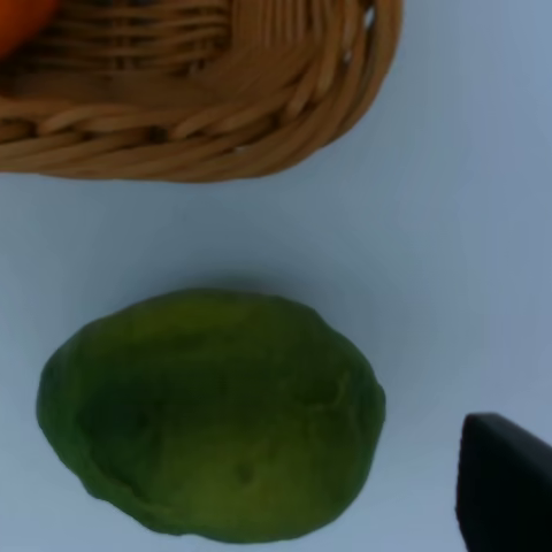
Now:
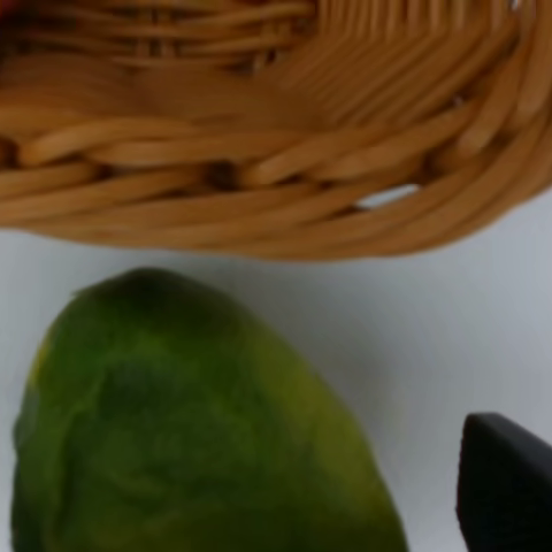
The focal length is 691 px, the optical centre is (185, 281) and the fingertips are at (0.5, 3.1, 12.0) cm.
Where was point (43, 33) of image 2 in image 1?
[45, 58]
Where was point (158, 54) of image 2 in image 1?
[122, 67]
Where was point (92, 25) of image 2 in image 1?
[78, 50]
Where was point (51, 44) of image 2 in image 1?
[50, 65]
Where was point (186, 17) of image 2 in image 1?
[142, 41]
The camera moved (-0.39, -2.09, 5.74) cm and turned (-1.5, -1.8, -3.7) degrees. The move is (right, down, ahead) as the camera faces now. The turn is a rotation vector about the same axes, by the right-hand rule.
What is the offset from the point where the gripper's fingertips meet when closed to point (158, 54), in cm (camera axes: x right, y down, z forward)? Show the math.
In image 1: (122, 67)
Lens distortion: small
With the camera's turn undone = (122, 67) rotated by (1.5, 1.8, 3.7) degrees = (158, 45)
Shift in y = 45 - 54 = -9 px, too small to triangulate
Estimated depth ≈ 13.4 cm
Right of the camera = (x - centre x) × depth / focal length = (158 - 185) × 13.4 / 691 = -0.5 cm
Down from the camera = (y - centre y) × depth / focal length = (54 - 281) × 13.4 / 691 = -4.4 cm
From the fingertips = (right, down, depth) - fingertips = (-0.5, -4.4, 13.4) - (0.5, 3.1, 12.0) = (-1.0, -7.5, 1.4) cm
If I closed now, would that point be between the fingertips? no
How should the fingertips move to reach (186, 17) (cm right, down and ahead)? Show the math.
In image 1: (142, 41)
Lens distortion: small
With the camera's turn undone = (142, 41) rotated by (1.5, 1.8, 3.7) degrees = (180, 19)
Shift in x = 180 - 186 = -6 px, too small to triangulate
Estimated depth ≈ 13.3 cm
Right of the camera = (x - centre x) × depth / focal length = (186 - 185) × 13.3 / 691 = 0.0 cm
Down from the camera = (y - centre y) × depth / focal length = (17 - 281) × 13.3 / 691 = -5.1 cm
From the fingertips = (right, down, depth) - fingertips = (0.0, -5.1, 13.3) - (0.5, 3.1, 12.0) = (-0.5, -8.2, 1.3) cm
If I closed now, would that point be between the fingertips? no
